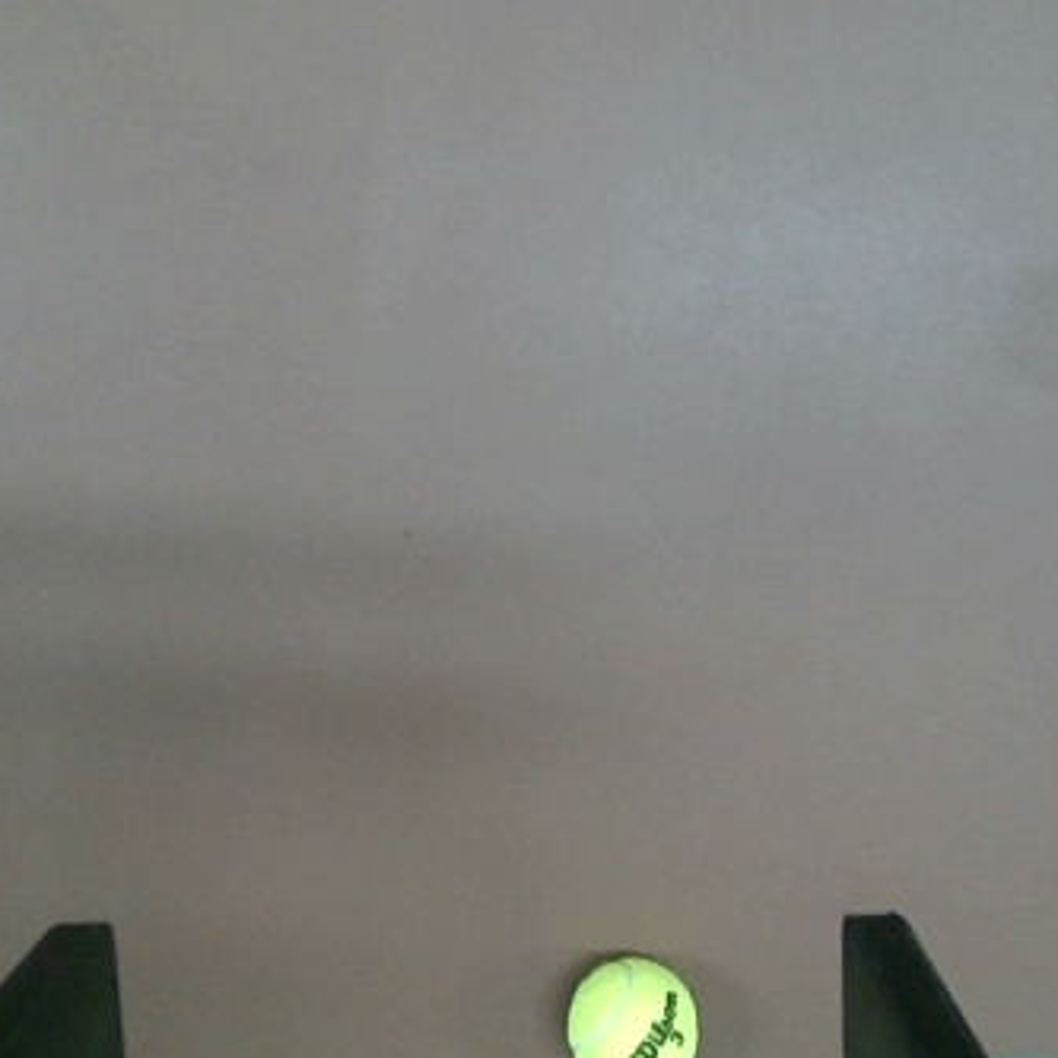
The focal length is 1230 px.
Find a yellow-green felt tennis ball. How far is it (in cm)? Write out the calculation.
Pixel: (630, 1008)
Edges: (570, 1029), (697, 1029)
Apparent size = 697 - 570 = 127 px
Physical size ≈ 6.5 cm
Depth = focal length * physical size / apparent size = 1230 * 6.5 / 127 = 63.0 cm
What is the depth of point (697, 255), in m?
0.628
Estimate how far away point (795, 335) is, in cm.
63.0
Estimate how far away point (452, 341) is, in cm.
63.6
